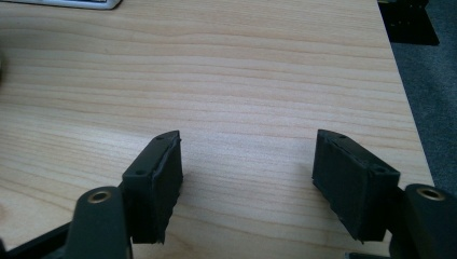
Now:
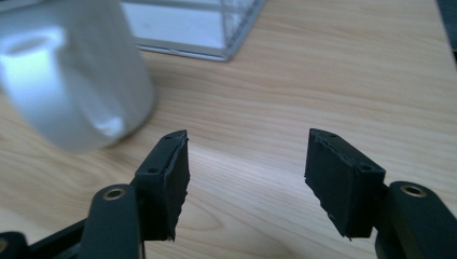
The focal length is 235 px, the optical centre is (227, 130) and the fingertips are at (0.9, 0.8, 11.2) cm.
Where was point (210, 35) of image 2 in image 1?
out of view
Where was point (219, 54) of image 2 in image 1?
[102, 0]
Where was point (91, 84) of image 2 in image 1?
out of view
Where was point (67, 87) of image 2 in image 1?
out of view
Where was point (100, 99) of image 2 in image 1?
out of view
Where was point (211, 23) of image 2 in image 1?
out of view
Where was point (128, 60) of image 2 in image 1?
out of view
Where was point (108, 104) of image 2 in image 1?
out of view
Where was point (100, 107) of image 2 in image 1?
out of view
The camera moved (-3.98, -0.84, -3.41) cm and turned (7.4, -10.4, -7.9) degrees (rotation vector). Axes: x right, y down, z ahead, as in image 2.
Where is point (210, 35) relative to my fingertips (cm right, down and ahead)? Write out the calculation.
Match in image 1: out of view, so can't triangulate
Depth by eye ≈ 23.4 cm
Right of the camera = (x - centre x) · depth / focal length = (210 - 227) · 23.4 / 235 = -1.7 cm
Down from the camera = (y - centre y) · depth / focal length = (35 - 130) · 23.4 / 235 = -9.5 cm
Offset = (right, down, depth) - fingertips = (-1.7, -9.5, 23.4) - (0.9, 0.8, 11.2) = (-2.6, -10.3, 12.2) cm
Is that point where the fingertips would close? no
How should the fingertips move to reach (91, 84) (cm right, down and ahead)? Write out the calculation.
Match in image 1: out of view, so can't triangulate
Depth by eye ≈ 12.5 cm
Right of the camera = (x - centre x) · depth / focal length = (91 - 227) · 12.5 / 235 = -7.2 cm
Down from the camera = (y - centre y) · depth / focal length = (84 - 130) · 12.5 / 235 = -2.4 cm
Offset = (right, down, depth) - fingertips = (-7.2, -2.4, 12.5) - (0.9, 0.8, 11.2) = (-8.1, -3.2, 1.3) cm
Is that point where the fingertips would close? no
